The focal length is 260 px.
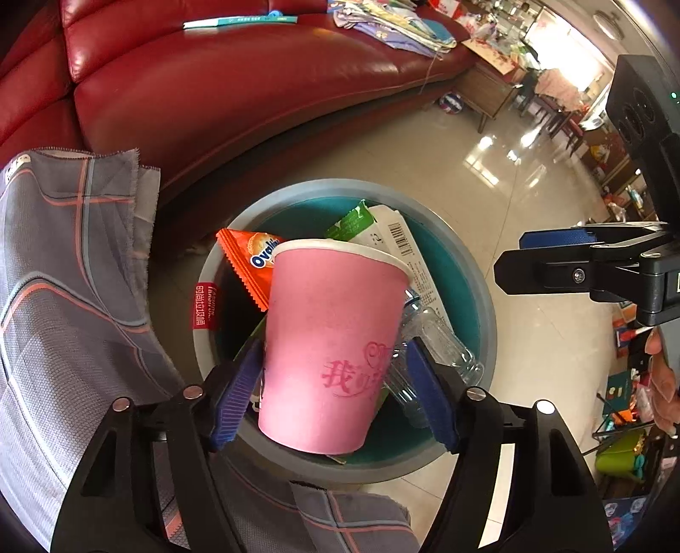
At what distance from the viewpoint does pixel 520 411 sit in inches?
2.49

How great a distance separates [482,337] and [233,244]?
207 mm

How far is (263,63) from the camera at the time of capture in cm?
33.4

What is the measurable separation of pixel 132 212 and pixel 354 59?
0.545m

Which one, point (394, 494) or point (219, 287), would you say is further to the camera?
point (394, 494)

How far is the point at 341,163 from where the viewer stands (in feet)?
2.697

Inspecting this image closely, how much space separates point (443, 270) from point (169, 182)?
13.45 inches

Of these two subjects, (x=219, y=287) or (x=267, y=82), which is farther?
(x=267, y=82)

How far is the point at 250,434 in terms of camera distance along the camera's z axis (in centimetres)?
12.5

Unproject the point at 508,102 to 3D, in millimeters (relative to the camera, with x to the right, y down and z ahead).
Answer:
(1132, -1125, 1114)

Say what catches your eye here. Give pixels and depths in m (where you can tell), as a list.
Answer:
- pink paper cup (330, 345): 0.097 m
- plaid grey cloth (64, 298)
- red leather sofa (221, 85): 0.290 m
- round blue bin (480, 281): 0.205 m

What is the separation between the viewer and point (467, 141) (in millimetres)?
1200

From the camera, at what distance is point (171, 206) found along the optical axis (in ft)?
1.132

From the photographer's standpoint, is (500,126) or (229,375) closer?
(229,375)

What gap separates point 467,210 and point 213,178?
35.69 inches

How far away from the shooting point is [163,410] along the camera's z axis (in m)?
0.064

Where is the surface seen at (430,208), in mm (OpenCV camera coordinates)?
(343, -240, 848)

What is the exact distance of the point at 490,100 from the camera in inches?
43.05
